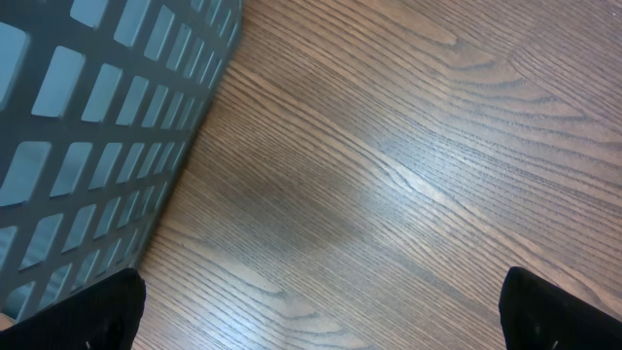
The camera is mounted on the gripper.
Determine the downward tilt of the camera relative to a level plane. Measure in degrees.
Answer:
84 degrees.
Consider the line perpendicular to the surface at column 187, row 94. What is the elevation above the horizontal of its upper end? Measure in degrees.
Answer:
8 degrees.
